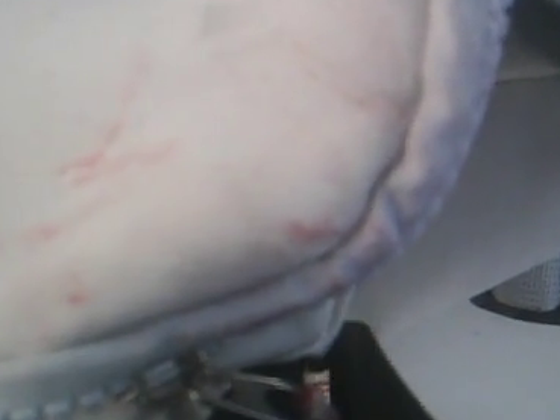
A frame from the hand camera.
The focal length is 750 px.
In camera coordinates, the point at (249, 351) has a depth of 10.5 cm.
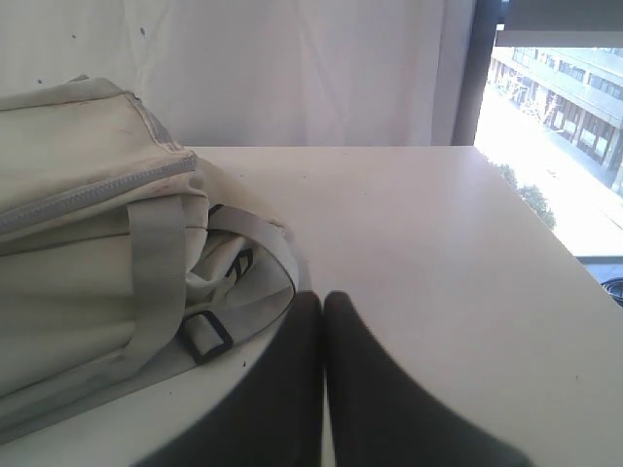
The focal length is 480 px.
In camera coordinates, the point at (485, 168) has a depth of 69.2 cm.
